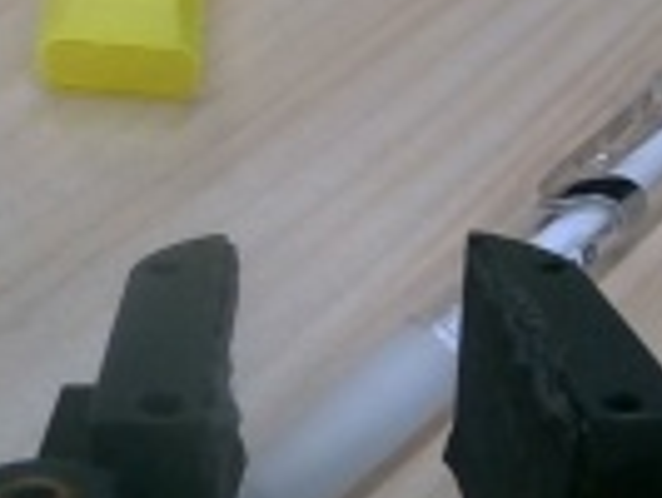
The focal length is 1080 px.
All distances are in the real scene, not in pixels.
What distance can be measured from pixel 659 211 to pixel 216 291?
99 mm

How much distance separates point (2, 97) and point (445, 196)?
0.07 m

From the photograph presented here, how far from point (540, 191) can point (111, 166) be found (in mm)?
64

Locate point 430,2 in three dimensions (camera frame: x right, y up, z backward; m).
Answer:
(0.017, 0.042, -0.187)

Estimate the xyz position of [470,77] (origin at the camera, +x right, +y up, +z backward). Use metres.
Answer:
(0.022, 0.028, -0.179)

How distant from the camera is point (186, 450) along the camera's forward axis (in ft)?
0.25

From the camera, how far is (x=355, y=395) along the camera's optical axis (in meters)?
0.13

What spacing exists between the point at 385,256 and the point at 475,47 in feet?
0.16

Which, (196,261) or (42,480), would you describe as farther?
(196,261)

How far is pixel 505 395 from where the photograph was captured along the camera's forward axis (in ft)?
0.30

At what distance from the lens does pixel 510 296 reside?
94 mm

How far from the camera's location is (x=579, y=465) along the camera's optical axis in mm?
76

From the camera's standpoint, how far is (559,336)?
0.09 meters

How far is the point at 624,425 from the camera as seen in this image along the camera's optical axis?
2.95 inches

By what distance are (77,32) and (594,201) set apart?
7.7 cm

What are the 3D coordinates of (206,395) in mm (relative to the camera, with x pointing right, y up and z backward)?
(-9, -11, -78)

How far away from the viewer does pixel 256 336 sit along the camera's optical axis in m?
0.14

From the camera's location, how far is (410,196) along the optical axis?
0.16 meters
